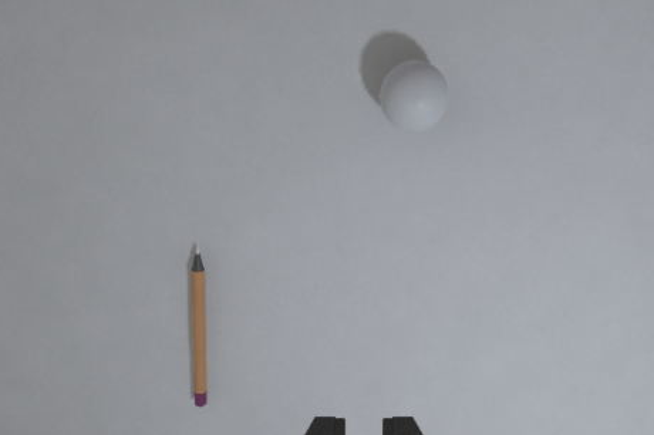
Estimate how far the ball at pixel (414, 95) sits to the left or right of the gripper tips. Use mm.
It comes to 30 millimetres right.
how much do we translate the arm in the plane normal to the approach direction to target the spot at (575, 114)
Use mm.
144 millimetres right and 34 millimetres up, then it's aligned.
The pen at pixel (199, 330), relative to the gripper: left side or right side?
I'd say left.
